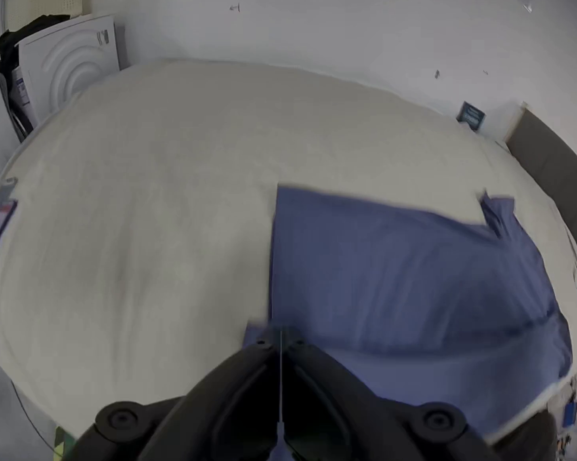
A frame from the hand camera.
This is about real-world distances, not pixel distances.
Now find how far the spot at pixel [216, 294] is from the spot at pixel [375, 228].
~178mm
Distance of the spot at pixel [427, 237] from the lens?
~242mm
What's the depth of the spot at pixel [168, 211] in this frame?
~256mm
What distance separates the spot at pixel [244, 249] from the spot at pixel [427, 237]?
~216mm
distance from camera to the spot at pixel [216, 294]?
~205mm
